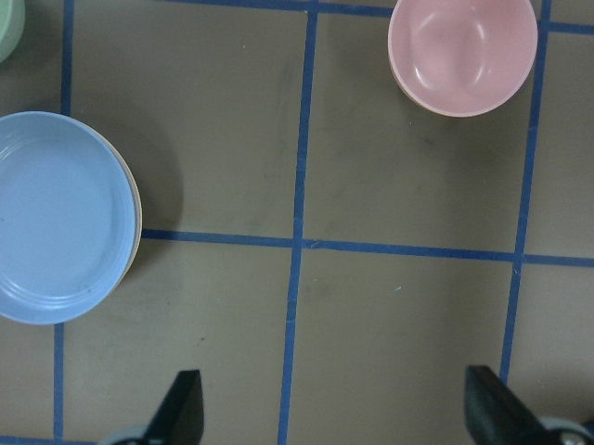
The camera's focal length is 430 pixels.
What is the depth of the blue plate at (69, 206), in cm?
41.7
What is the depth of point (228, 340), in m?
0.464
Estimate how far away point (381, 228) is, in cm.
45.6
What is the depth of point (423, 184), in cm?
45.3
